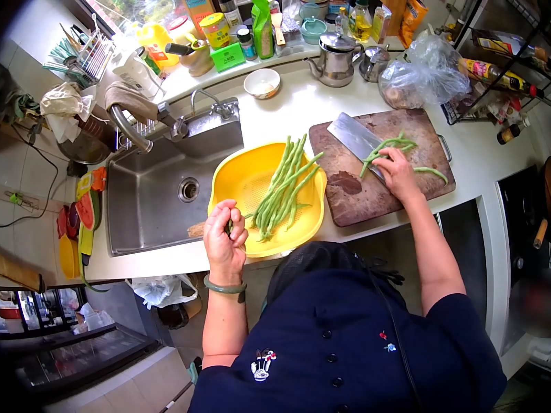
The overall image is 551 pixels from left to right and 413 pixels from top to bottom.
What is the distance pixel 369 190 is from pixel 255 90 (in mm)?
455

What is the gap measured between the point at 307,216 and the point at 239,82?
49.9 cm

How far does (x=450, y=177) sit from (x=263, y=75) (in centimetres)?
64.9

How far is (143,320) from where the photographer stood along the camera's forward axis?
1.396 metres

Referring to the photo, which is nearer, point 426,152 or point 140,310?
point 426,152

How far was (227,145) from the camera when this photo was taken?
90.8 cm

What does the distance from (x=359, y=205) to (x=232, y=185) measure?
334 millimetres

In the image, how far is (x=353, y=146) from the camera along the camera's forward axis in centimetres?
51.1

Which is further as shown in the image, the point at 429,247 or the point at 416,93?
the point at 416,93

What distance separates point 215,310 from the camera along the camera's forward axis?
0.321m

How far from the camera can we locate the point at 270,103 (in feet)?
2.040

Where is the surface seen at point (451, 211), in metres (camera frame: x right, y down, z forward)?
(0.819, 0.033, 0.738)

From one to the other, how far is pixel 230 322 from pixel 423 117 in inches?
28.72

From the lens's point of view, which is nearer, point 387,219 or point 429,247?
point 429,247

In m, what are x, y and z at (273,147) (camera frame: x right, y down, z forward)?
(-0.008, -0.172, 0.608)

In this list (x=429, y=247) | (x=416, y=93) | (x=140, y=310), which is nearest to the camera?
(x=429, y=247)

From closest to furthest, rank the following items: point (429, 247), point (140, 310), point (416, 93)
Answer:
point (429, 247)
point (416, 93)
point (140, 310)

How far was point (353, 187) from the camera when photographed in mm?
506

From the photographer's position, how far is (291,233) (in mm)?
536

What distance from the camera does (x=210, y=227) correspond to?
1.062ft

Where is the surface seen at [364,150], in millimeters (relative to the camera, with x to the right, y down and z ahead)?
(231, -146, 503)

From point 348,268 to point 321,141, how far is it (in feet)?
1.067

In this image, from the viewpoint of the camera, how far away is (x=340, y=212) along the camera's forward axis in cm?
50.3
